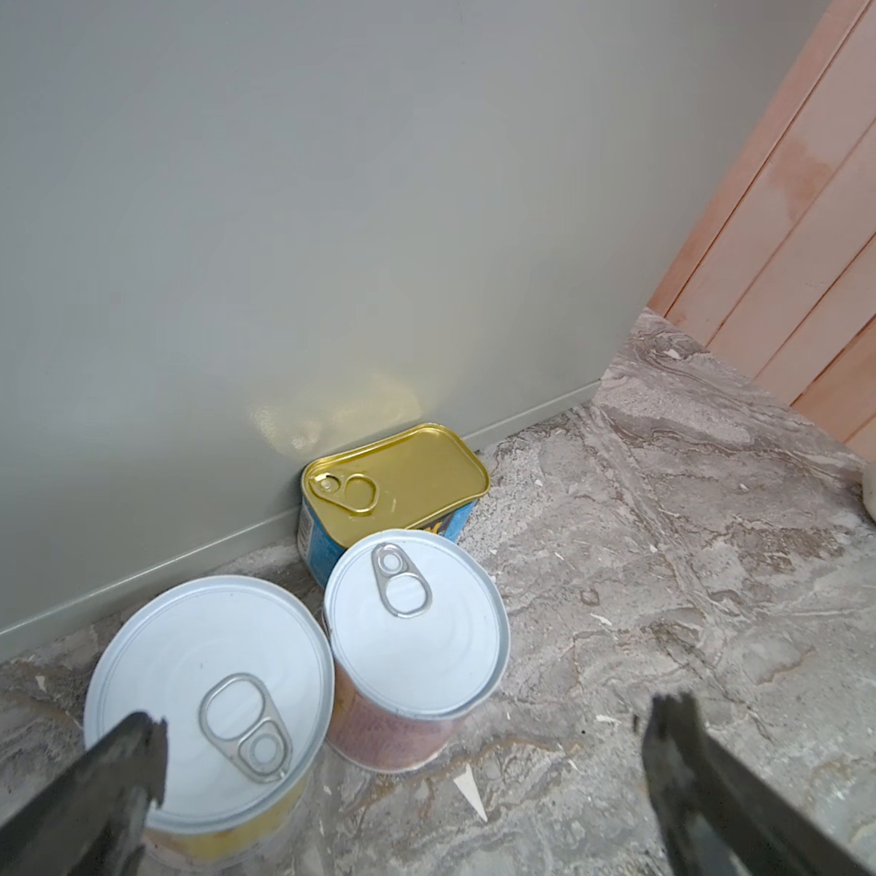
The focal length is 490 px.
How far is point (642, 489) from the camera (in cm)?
37.8
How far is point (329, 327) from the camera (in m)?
0.20
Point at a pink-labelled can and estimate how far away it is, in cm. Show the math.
Location: (415, 612)
Edge pixels: (333, 652), (508, 648)
Apparent size = √((508 - 333)² + (652 - 648)²) = 175 px
Physical size ≈ 6.9 cm
Distance from the camera = focal length · physical size / apparent size = 490 · 6.9 / 175 = 19.3 cm
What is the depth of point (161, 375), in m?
0.16
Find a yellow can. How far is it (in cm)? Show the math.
Location: (216, 661)
Edge pixels: (91, 682), (317, 757)
Apparent size = √((317 - 91)² + (757 - 682)²) = 238 px
Physical size ≈ 7.3 cm
Distance from the camera = focal length · physical size / apparent size = 490 · 7.3 / 238 = 15.0 cm
